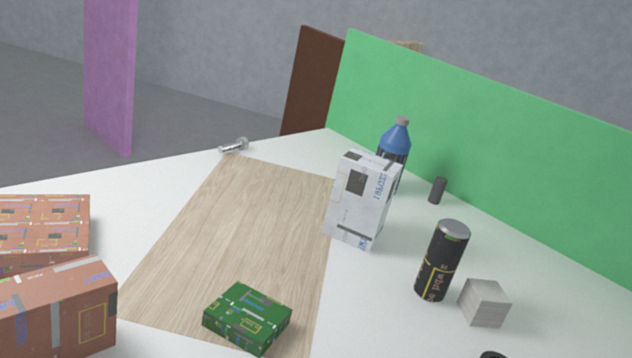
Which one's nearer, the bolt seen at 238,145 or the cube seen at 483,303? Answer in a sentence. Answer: Between the bolt seen at 238,145 and the cube seen at 483,303, the lens is nearest to the cube.
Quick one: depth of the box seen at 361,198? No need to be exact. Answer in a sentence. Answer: The box seen at 361,198 is at a depth of 836mm.
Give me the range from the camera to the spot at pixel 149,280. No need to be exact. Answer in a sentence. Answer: The spot at pixel 149,280 appears at a camera distance of 686mm.
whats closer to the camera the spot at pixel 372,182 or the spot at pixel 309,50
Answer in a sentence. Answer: Of the spot at pixel 372,182 and the spot at pixel 309,50, the one in front from the camera's view is the spot at pixel 372,182.
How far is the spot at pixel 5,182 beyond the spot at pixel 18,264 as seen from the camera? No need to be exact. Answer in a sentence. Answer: The spot at pixel 5,182 is farther from the camera than the spot at pixel 18,264 by 1481mm.
